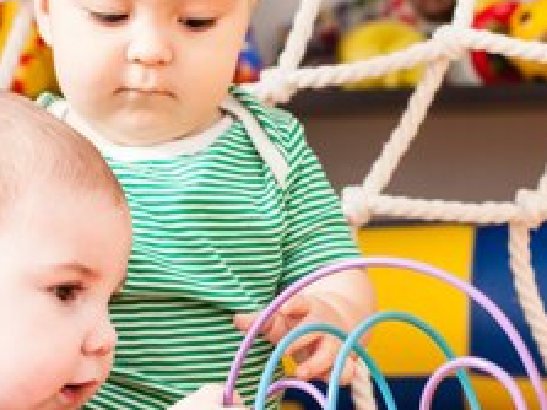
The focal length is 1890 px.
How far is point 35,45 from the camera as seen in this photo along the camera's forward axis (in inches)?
78.7

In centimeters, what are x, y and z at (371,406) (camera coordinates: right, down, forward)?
(6, 13, 120)

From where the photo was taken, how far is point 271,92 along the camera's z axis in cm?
130

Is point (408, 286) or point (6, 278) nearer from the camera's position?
point (6, 278)

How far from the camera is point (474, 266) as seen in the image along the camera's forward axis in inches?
78.7

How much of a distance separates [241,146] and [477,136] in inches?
49.2

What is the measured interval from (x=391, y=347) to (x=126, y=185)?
960mm

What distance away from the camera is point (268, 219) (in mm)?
1058

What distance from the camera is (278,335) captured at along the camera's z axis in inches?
38.8

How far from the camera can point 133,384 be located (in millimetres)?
1006

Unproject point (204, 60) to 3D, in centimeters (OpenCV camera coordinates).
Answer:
(-4, -7, 98)

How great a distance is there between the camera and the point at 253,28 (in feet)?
7.54

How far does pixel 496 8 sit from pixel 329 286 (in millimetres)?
1090

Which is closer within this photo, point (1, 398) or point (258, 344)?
point (1, 398)

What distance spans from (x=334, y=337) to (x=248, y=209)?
0.47ft

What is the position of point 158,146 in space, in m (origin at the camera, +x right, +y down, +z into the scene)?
(-0.06, -0.03, 1.05)

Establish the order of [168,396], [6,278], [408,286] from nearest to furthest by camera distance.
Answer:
[6,278]
[168,396]
[408,286]

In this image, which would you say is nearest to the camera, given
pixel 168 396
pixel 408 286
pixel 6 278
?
pixel 6 278

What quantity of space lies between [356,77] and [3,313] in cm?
61

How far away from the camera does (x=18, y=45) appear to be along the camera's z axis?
4.44 ft

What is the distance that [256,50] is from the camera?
220 cm

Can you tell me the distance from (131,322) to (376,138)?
4.29ft
